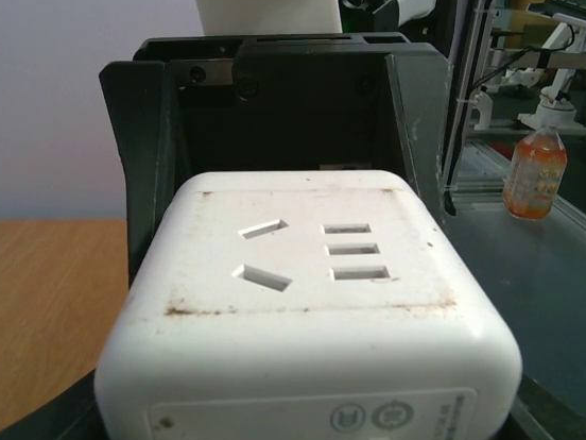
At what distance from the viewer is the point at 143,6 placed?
649 mm

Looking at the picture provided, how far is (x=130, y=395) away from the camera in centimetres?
5.1

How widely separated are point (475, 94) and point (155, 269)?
0.762 m

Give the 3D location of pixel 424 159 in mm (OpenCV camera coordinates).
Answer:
(35, -16, 108)

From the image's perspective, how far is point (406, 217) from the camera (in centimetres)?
7.6

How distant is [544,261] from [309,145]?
27.43 inches

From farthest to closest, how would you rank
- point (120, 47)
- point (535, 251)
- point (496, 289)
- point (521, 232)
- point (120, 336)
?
point (521, 232)
point (535, 251)
point (120, 47)
point (496, 289)
point (120, 336)

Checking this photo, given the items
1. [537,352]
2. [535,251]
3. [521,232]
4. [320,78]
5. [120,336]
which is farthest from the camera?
[521,232]

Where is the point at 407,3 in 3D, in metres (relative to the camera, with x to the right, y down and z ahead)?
(0.101, -0.191, 0.356)

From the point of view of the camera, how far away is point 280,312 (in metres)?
0.054

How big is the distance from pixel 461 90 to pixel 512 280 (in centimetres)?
32.8

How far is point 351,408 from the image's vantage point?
5.3 cm

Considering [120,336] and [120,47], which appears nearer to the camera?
[120,336]

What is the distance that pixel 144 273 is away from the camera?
2.54 inches

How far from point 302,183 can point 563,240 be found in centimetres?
83.4

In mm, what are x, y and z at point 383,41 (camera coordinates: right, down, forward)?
(33, -64, 146)

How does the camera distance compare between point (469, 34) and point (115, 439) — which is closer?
point (115, 439)

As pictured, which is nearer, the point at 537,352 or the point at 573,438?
the point at 573,438

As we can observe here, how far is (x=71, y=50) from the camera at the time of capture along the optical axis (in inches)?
26.45

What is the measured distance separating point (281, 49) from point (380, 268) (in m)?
0.093

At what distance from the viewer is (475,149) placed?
3.638ft

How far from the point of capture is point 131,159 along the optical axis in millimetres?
108

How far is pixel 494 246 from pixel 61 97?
79.7 centimetres
